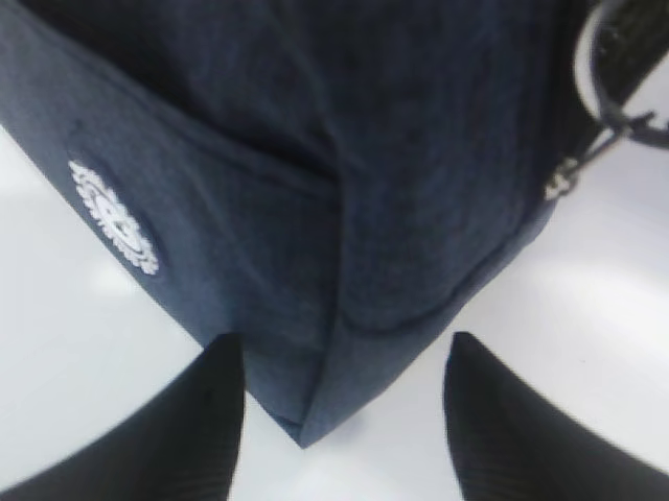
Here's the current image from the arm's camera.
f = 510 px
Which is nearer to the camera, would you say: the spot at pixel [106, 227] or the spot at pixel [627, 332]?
Looks like the spot at pixel [106, 227].
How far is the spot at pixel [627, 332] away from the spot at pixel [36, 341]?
22.6 centimeters or so.
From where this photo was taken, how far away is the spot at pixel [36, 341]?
The depth is 20.5 centimeters.
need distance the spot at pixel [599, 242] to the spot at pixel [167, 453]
Just about 18.4 centimeters.
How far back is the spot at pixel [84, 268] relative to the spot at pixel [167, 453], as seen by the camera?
Depth difference is 14.3 centimeters.
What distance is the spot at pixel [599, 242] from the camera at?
Roughly 20.3 centimeters.
